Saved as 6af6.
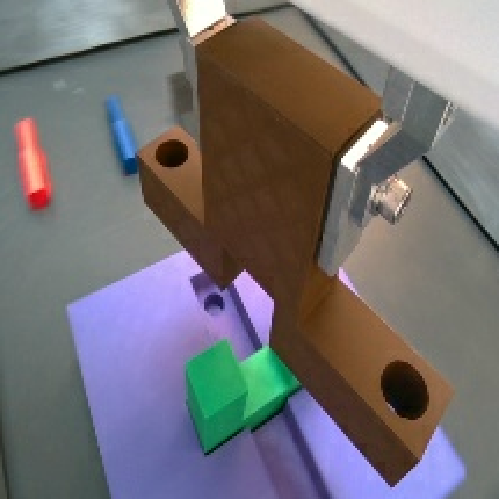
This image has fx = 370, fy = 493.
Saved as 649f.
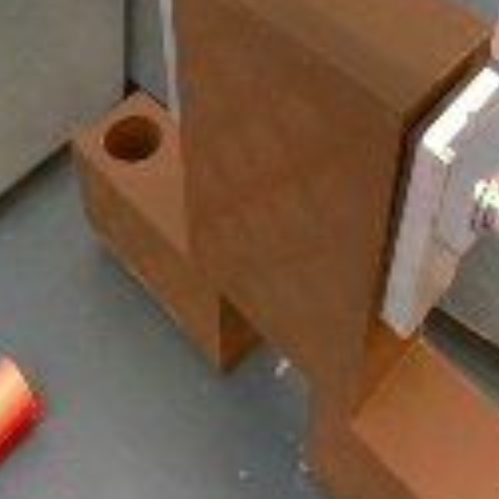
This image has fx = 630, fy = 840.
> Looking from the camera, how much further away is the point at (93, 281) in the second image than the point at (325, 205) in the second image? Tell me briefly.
It's 9.1 cm farther away.
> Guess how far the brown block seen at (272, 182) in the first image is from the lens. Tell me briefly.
That's 13.2 cm.
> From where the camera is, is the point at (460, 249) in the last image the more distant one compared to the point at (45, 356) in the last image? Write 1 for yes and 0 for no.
0
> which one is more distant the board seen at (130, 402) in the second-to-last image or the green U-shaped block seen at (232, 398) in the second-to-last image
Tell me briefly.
The board is the more distant one.
